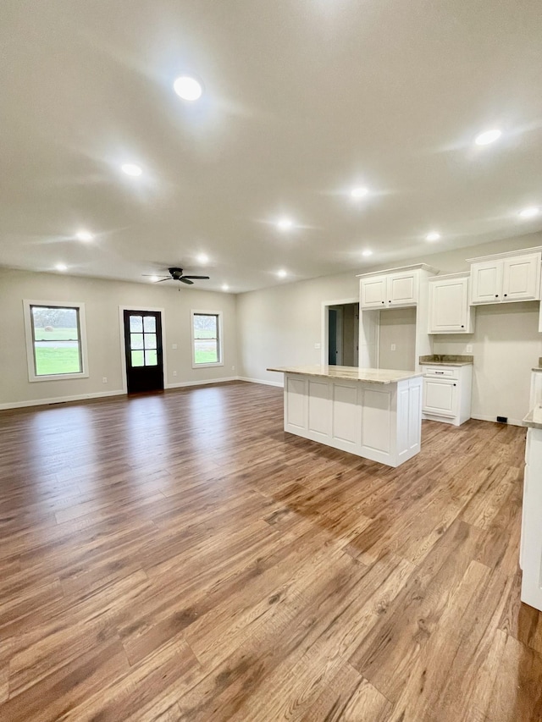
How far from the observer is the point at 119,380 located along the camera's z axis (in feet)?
24.4

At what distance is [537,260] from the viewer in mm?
3809

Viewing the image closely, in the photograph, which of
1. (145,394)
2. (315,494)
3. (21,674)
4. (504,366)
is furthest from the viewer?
(145,394)

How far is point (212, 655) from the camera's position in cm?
131

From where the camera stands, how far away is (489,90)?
1741 mm

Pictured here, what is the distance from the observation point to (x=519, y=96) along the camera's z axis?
179 centimetres

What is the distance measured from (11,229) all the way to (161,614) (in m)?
4.75

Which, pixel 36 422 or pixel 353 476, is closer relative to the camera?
pixel 353 476

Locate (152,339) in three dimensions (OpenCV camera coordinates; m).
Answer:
(-3.15, -0.56, 7.91)

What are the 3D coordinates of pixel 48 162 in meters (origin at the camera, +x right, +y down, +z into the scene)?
(-1.80, -1.61, 2.42)

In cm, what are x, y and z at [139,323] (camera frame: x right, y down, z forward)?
(-338, -96, 767)

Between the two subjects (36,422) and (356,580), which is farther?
(36,422)

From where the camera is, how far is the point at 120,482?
292 cm

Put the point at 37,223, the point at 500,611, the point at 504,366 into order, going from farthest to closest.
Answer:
1. the point at 504,366
2. the point at 37,223
3. the point at 500,611

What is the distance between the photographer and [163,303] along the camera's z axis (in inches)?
313

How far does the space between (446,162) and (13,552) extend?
14.1 feet

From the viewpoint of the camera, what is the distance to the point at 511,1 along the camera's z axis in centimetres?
129

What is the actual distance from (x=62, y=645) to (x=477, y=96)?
363 cm

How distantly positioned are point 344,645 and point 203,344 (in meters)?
8.11

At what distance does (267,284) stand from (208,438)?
504 centimetres

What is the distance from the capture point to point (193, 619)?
1481mm

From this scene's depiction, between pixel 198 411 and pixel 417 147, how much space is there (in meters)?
4.85
